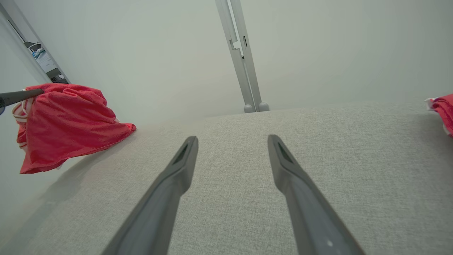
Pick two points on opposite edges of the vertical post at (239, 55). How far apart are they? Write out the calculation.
Real size: about 7.7 cm
Edges: (231, 58), (251, 52)
Apparent size = sqrt((251 - 231)^2 + (58 - 52)^2) = 21 px
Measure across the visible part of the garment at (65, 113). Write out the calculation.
Real size: about 17.5 cm
Edges: (55, 83), (79, 155)
Apparent size = sqrt((79 - 55)^2 + (155 - 83)^2) = 76 px
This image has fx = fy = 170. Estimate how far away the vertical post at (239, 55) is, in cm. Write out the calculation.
Distance from the camera = focal length * real size / apparent size = 170 * 7.7 / 21 = 62.3 cm
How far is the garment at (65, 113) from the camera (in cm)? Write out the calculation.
Distance from the camera = focal length * real size / apparent size = 170 * 17.5 / 76 = 39.1 cm
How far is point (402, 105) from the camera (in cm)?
28.0
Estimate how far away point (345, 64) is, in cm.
56.3
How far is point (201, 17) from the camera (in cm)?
62.2
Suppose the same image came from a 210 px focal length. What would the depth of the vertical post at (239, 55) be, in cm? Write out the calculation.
Distance from the camera = focal length * real size / apparent size = 210 * 7.7 / 21 = 77.0 cm
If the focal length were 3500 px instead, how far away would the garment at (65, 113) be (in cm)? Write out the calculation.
Distance from the camera = focal length * real size / apparent size = 3500 * 17.5 / 76 = 805.9 cm
